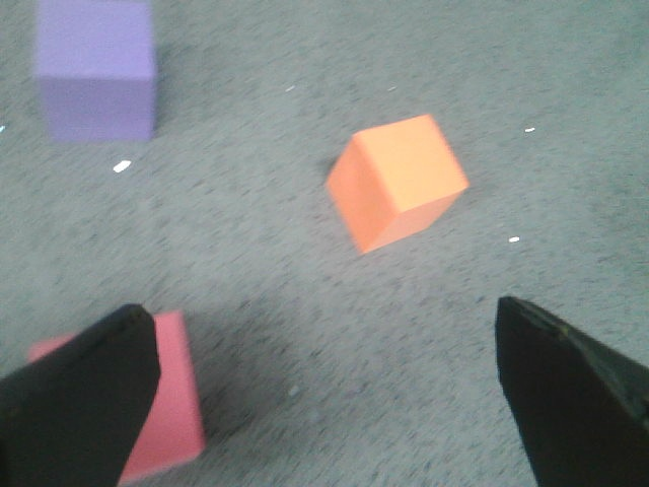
Seen from the camera, does reaching the purple cube at column 95, row 70 from its right put the hand between the orange cube at column 398, row 177 and the purple cube at column 95, row 70?
=> yes
Reading this image like a line of English text, which would you reach first, the orange cube at column 398, row 177 or the purple cube at column 95, row 70?
=> the purple cube
